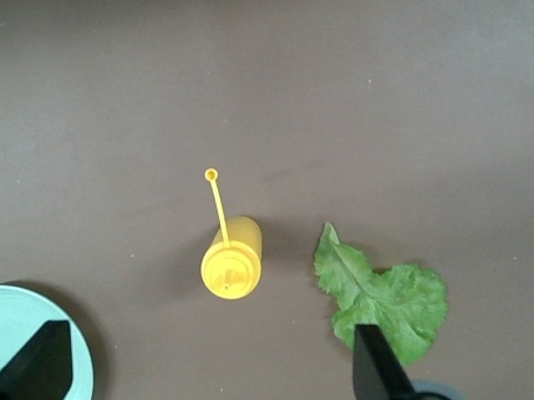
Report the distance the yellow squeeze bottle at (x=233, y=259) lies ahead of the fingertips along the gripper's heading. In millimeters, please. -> That'd be 202 mm.
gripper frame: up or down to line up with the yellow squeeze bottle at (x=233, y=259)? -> Move the gripper down.
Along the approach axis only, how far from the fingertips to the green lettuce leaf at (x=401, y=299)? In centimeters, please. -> Something like 32.6 cm.
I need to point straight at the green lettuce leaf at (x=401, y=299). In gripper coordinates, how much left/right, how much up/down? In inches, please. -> Go 6.9 in right and 5.0 in down.
